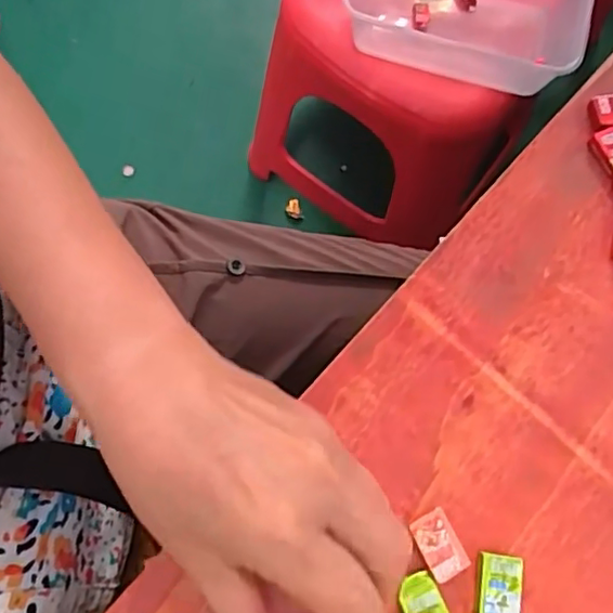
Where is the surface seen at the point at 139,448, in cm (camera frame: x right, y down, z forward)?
(-5.7, 4.8, 22.3)

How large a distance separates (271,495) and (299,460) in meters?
0.015

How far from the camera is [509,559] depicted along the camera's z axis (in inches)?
10.70

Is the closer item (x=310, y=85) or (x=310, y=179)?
(x=310, y=85)

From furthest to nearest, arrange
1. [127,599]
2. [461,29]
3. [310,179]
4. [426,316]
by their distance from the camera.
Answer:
[310,179], [461,29], [426,316], [127,599]

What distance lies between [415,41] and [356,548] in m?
0.540

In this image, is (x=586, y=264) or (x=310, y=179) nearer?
(x=586, y=264)

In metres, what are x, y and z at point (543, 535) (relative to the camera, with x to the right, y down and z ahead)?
(0.102, 0.098, 0.282)

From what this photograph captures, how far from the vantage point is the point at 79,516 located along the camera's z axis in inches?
13.05

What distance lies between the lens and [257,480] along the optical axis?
212mm

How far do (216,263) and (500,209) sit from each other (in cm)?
19.9

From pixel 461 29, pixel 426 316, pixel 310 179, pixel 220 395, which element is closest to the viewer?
pixel 220 395

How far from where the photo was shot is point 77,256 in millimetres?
249

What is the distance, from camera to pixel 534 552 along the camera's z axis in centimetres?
28.0

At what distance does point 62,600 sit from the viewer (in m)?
0.313

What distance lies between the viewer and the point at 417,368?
29.8 cm

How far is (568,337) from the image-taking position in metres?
0.302

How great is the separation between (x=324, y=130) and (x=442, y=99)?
0.371 metres

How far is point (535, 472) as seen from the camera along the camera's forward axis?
289mm

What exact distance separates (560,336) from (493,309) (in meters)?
0.033

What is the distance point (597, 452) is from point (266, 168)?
0.755 m

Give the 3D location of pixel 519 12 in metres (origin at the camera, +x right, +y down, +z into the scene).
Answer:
(0.233, -0.322, 0.680)

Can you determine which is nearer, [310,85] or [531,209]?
[531,209]
